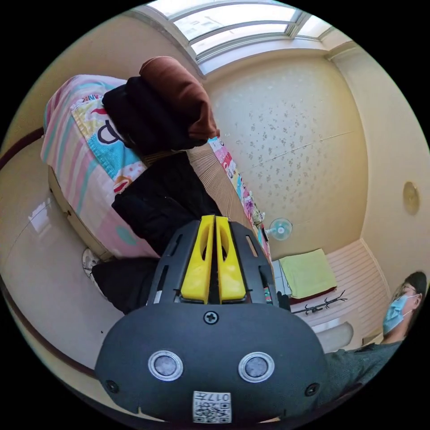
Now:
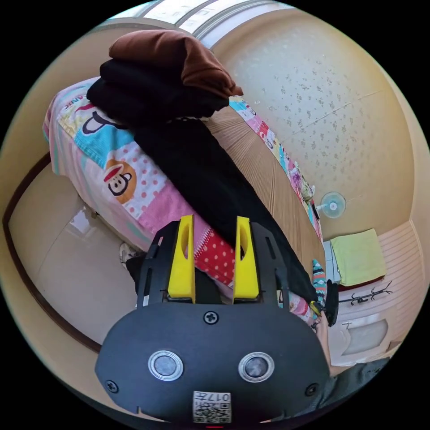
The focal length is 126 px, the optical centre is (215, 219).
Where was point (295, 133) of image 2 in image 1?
[254, 166]
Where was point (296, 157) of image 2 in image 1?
[251, 187]
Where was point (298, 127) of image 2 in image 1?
[258, 161]
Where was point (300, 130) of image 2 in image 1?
[259, 164]
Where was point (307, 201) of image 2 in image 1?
[257, 225]
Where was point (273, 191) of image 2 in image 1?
[228, 215]
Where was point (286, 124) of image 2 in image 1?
[248, 158]
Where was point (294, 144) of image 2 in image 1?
[252, 175]
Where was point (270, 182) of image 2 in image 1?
[226, 208]
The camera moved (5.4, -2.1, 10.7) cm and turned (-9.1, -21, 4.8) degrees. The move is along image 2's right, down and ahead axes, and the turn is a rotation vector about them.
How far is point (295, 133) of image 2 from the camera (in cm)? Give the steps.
In image 1: (254, 166)
Lens distortion: too large to triangulate
Depth by eye ≈ 118.6 cm
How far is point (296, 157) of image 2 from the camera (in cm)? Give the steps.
In image 1: (251, 187)
Lens distortion: too large to triangulate
Depth by eye ≈ 141.0 cm
